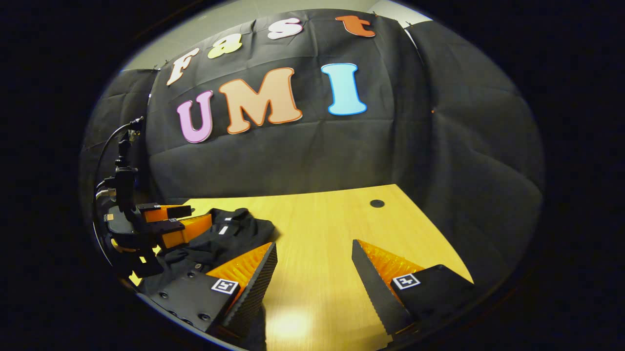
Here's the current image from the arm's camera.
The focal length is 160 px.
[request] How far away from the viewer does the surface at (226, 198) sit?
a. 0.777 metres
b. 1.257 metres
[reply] a
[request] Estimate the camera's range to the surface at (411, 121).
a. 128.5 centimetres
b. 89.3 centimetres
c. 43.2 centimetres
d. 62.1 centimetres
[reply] d
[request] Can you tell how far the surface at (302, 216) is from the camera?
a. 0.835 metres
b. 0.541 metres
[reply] b
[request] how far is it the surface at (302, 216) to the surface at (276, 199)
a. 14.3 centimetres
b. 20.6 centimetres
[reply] b
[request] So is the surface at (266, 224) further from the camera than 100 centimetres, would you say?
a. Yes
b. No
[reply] b
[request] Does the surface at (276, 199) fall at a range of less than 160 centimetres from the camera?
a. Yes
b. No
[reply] a
